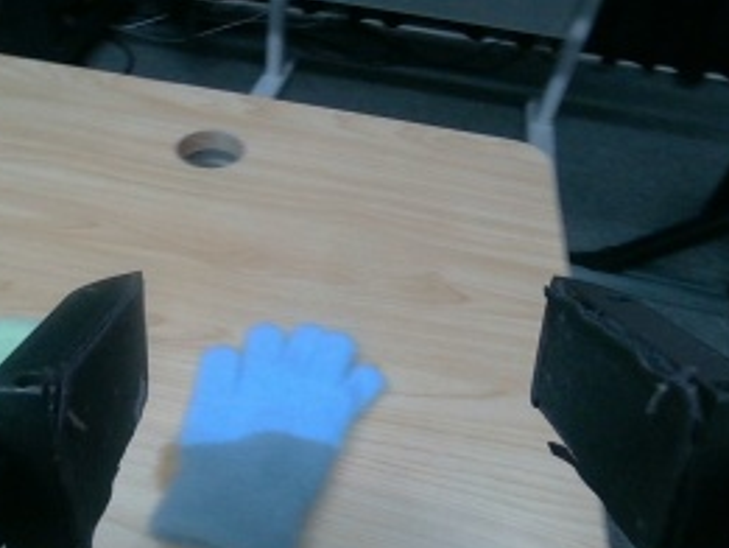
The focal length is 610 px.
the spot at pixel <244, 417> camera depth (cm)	27
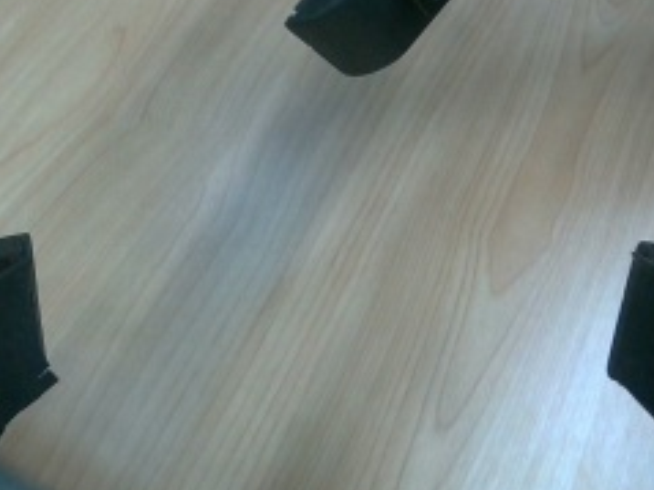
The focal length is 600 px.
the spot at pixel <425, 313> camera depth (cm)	24
